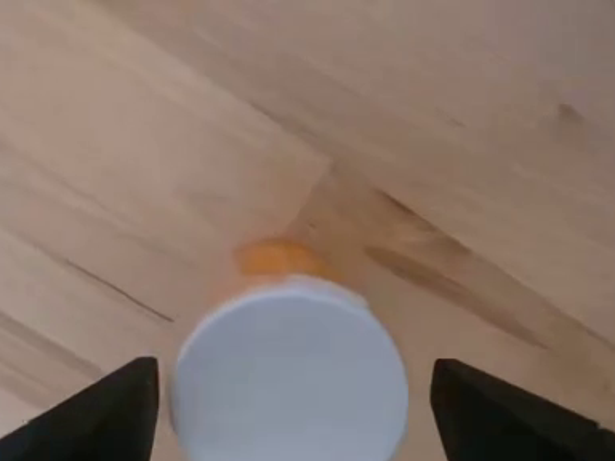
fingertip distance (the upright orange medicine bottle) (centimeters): 1.6
